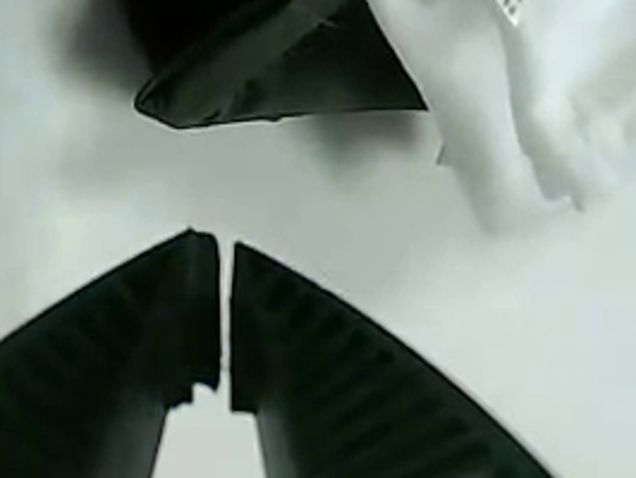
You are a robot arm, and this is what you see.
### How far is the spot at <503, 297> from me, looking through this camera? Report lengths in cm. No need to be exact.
Along the camera's viewing axis, the spot at <503, 297> is 27 cm out.

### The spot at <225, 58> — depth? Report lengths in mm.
Relative to the camera, the spot at <225, 58> sits at a depth of 196 mm.

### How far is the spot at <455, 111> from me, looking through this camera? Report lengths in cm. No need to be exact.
The estimated depth of the spot at <455, 111> from the camera is 21 cm.

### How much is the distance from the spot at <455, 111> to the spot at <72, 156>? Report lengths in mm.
A string stretched from the spot at <455, 111> to the spot at <72, 156> would measure 81 mm.

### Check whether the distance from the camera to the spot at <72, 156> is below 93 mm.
Nope

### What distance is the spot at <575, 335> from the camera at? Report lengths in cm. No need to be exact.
The spot at <575, 335> is at a depth of 27 cm.

